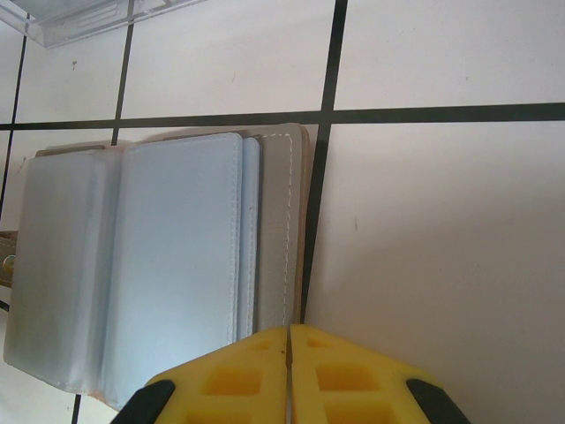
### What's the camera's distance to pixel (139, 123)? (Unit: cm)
Depth: 14.3 cm.

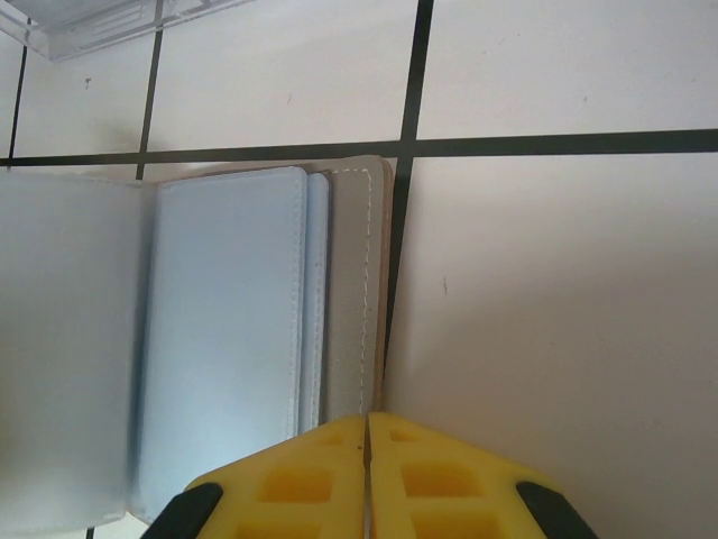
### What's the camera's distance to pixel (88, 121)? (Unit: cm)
Depth: 16.9 cm.

